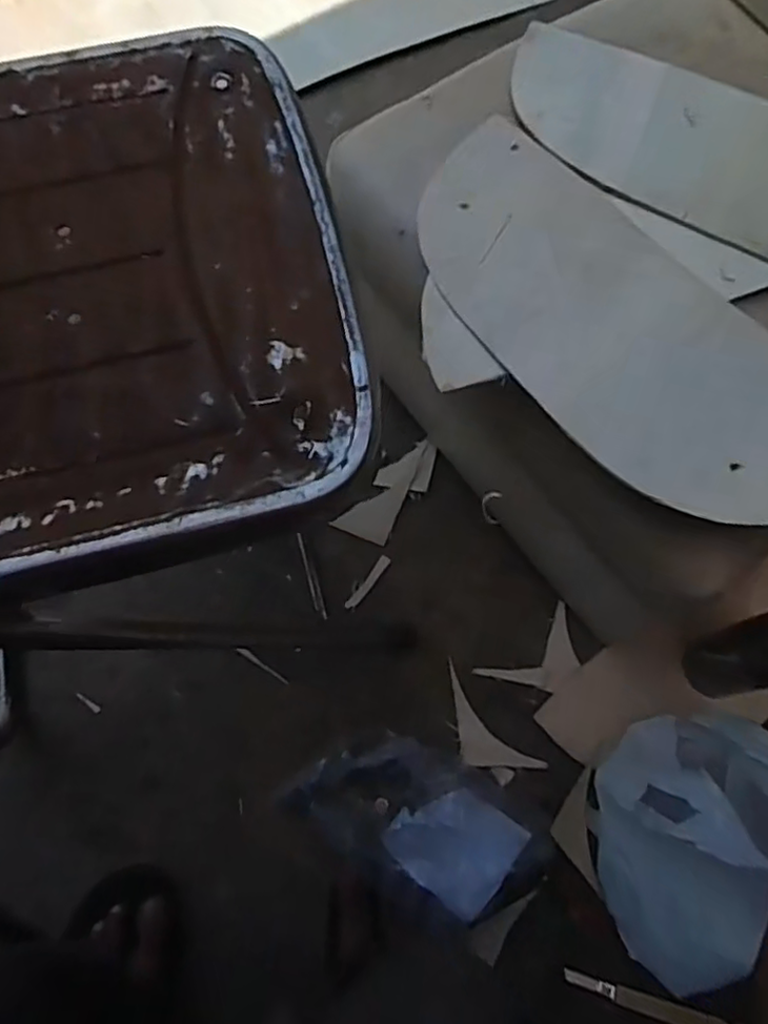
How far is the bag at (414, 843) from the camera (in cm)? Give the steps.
Edge pixels: (330, 755), (517, 900)
True size ≈ 22.7 cm
Size in pixels = √((517 − 330)² + (900 − 755)²) = 237 px
Focal length ≈ 670 px
Distance = focal length × true size ÷ size in pixels = 670 × 22.7 ÷ 237 = 64.2 cm
